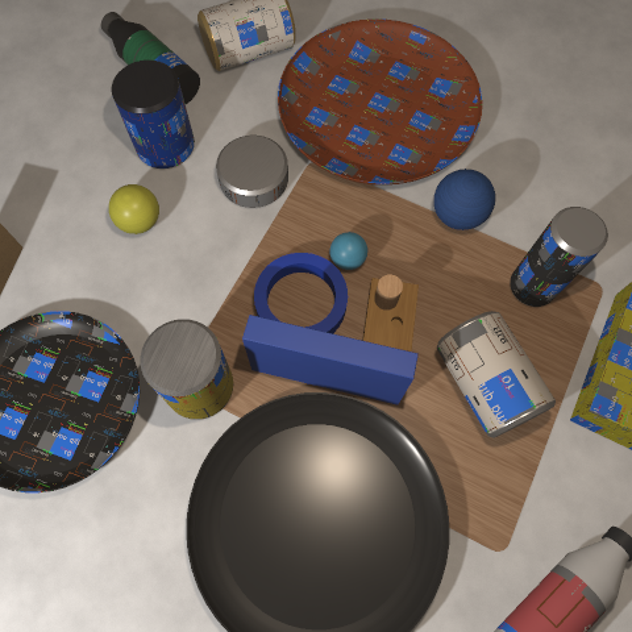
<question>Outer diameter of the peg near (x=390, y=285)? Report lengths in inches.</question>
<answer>approximately 1.0 inches</answer>
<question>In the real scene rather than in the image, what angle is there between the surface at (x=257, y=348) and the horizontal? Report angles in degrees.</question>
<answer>approximately 89°</answer>
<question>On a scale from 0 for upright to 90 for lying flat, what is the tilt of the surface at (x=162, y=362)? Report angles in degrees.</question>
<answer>approximately 90°</answer>
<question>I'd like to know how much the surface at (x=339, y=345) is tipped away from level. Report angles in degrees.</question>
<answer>approximately 0°</answer>
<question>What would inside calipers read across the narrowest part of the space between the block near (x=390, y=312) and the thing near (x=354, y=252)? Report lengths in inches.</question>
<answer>approximately 0.8 inches</answer>
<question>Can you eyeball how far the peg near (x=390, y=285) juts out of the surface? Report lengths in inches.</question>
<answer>approximately 1.4 inches</answer>
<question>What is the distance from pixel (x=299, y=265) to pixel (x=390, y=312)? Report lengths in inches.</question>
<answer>approximately 4.5 inches</answer>
